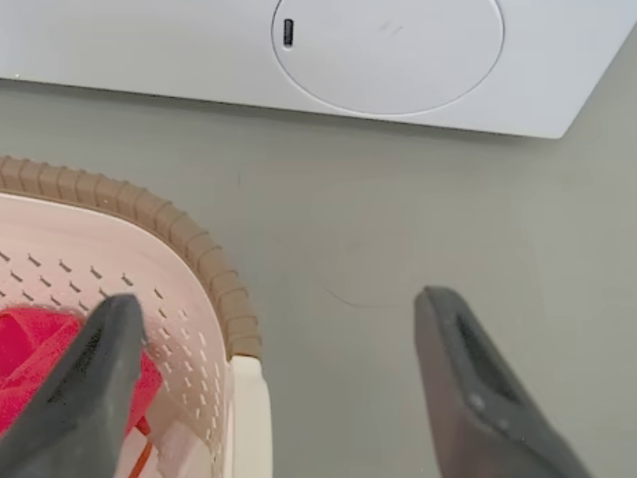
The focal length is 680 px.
**Looking at this photo, what's the depth of the surface at <451, 187>, in inches? Leave out the unit.**
15.4

**How far back from the lens is the surface at <560, 368>, in inches? Leave out the unit.**
13.9

**If I'm looking through this camera, how far away is the surface at <604, 285>, in inches? Leave out the unit.**
14.6

**What's the distance from my viewpoint to the surface at <417, 257>, in inches? Leave out the unit.**
14.7

**Between the surface at <604, 285> and the surface at <417, 257>, how far is it, in inches? Leave out the unit.**
3.8

